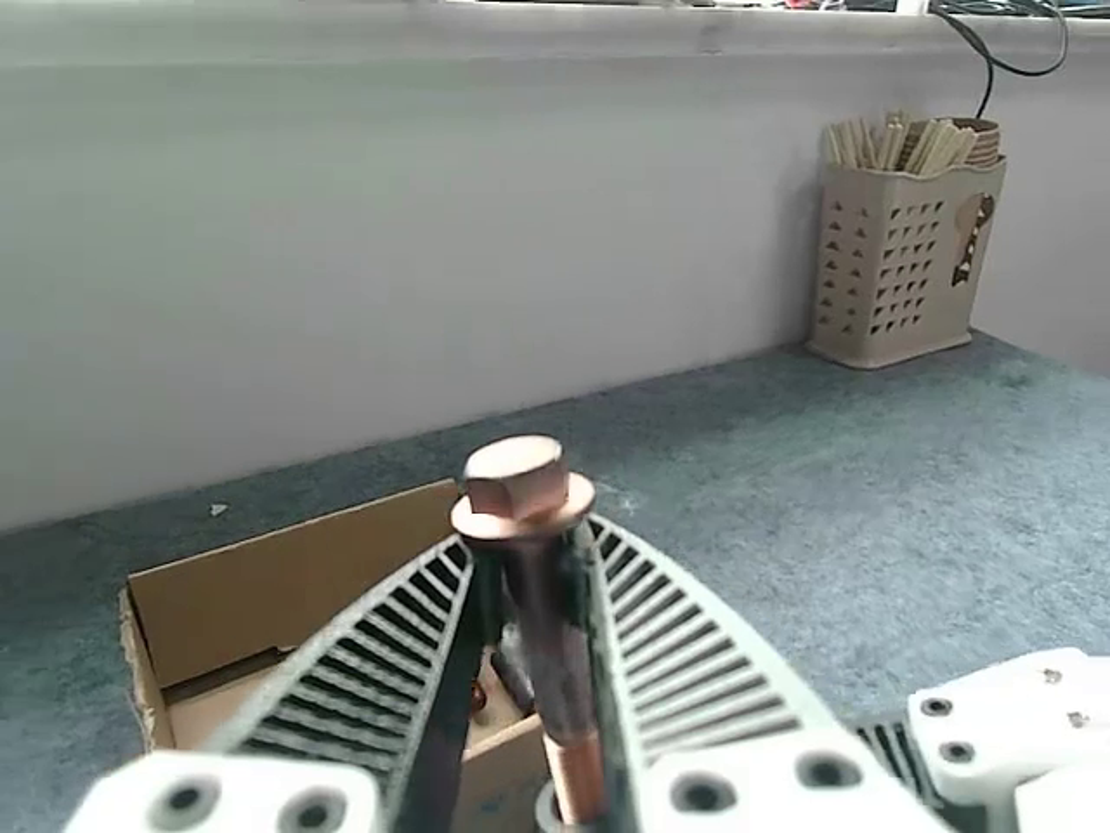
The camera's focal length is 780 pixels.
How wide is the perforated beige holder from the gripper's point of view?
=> Around 125mm.
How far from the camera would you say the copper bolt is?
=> Around 113mm.
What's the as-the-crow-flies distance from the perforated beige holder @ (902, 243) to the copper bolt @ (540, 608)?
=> Around 542mm.
